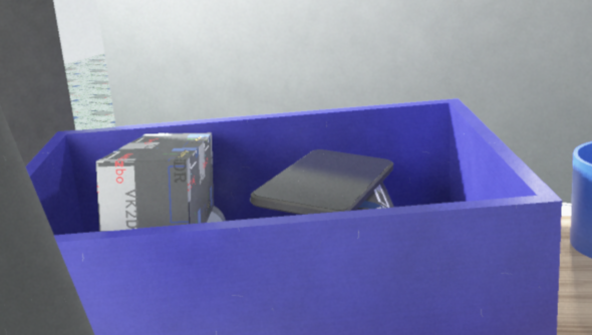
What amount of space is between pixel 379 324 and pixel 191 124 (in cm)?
29.4

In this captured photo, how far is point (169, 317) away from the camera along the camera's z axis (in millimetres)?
482

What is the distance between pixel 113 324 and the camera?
0.482 meters

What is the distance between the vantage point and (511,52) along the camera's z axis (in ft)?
3.453

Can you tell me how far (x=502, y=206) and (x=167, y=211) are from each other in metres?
0.218

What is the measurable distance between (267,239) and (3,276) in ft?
0.820

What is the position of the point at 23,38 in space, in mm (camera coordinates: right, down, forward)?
(-257, -121, 701)

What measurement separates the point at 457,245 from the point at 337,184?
0.446 feet

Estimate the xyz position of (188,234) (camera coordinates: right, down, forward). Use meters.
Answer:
(-0.067, 0.041, 0.463)

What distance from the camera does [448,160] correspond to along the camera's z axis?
28.34 inches

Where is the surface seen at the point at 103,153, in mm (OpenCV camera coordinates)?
(-181, -13, 703)

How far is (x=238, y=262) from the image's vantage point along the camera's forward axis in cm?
47.1

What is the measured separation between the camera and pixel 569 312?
0.569 metres

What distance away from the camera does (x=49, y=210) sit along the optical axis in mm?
628

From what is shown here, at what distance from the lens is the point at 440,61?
3.635ft

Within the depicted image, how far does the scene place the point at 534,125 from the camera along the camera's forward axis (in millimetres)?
1070
